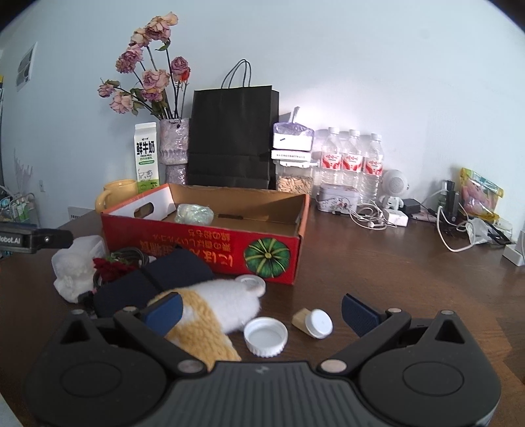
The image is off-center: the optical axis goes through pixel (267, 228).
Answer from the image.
How is the dark blue pouch positioned relative to the camera? Give its x, y, z in m, where the axes are x right, y up, z forward. [-0.117, -0.046, 0.242]
Write the position of the white lid relative to the camera as x, y, z, in m, using the axes x right, y up, z forward. [0.003, -0.097, 0.222]
Camera-frame coordinates of the white-and-orange plush toy (x right, y up, z forward), in m? [-0.043, -0.062, 0.201]
Compute the position of the small capped bottle relative to the camera in m. Axis convention: x right, y up, z forward. [0.051, -0.086, 0.233]
